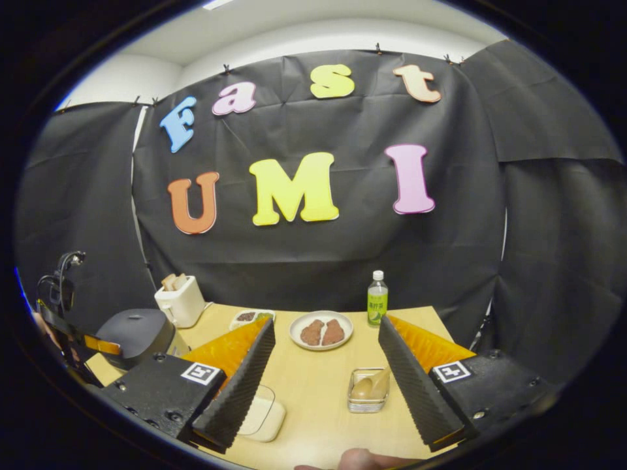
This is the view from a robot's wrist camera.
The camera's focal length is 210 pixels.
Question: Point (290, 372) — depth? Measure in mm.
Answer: 436 millimetres.

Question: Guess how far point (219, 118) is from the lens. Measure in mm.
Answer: 799 millimetres.

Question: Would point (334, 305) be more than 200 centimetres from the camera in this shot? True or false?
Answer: False.

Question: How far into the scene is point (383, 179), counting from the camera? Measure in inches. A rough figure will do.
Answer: 30 inches.

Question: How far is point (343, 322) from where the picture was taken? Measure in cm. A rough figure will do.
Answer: 63 centimetres.

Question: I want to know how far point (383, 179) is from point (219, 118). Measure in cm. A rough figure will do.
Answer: 85 centimetres.

